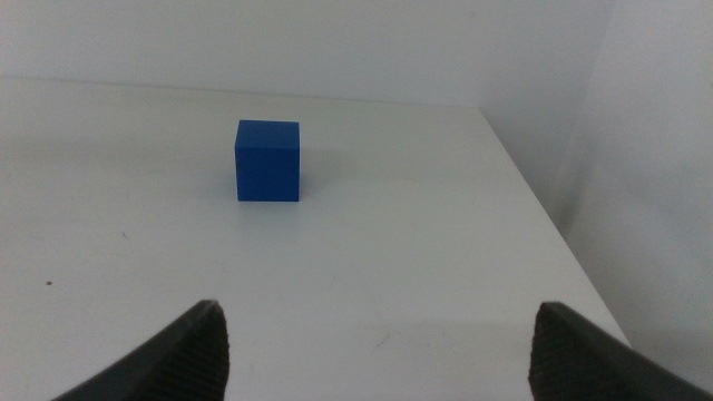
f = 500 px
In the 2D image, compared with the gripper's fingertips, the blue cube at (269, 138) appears higher.
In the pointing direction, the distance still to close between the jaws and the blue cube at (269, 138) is 31 centimeters.
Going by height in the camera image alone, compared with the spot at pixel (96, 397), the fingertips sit higher.
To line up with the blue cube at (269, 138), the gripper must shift left.
